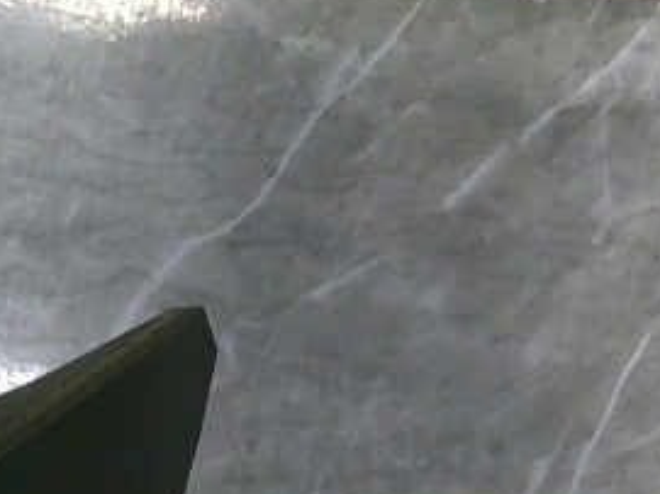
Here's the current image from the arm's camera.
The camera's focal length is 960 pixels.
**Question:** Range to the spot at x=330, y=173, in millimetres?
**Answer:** 260 millimetres

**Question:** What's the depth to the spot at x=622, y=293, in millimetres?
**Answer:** 281 millimetres

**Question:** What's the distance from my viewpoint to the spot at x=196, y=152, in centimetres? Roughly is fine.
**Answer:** 25 centimetres

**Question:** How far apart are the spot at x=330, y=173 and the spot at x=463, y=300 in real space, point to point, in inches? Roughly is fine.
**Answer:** 2 inches

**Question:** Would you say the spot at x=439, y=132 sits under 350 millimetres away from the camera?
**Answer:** Yes

